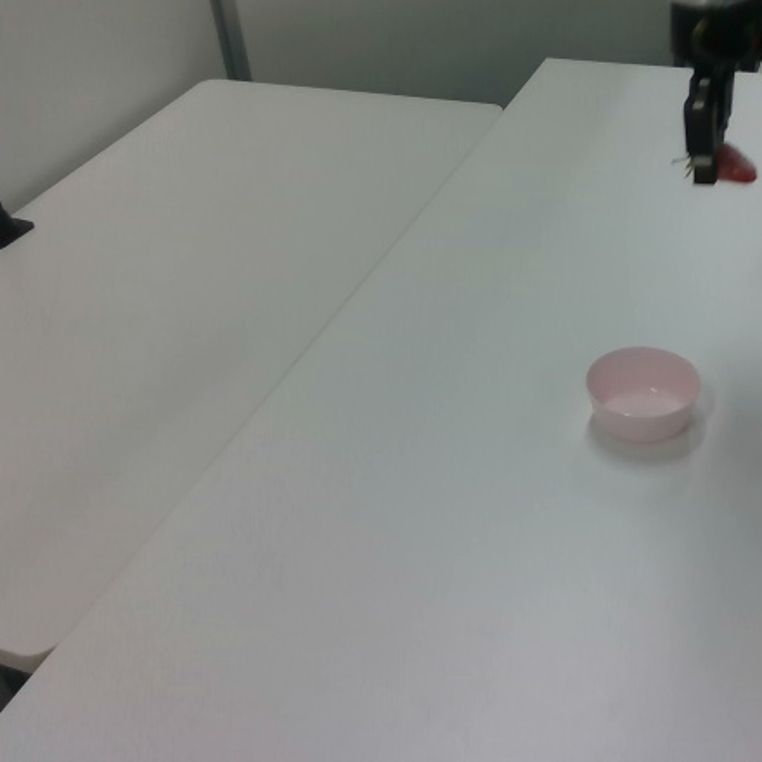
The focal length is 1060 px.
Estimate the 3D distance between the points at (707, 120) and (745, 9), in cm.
10.1
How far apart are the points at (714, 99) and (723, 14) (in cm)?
7.8
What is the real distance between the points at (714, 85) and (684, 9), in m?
0.07
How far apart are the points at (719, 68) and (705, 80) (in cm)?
2.0
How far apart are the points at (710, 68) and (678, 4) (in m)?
0.07
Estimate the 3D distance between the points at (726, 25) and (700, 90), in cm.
6.1
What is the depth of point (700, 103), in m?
0.95
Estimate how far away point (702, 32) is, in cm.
94.1
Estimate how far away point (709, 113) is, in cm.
94.9
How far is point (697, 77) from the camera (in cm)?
96.4
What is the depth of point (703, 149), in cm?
98.9
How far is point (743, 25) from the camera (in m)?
0.94
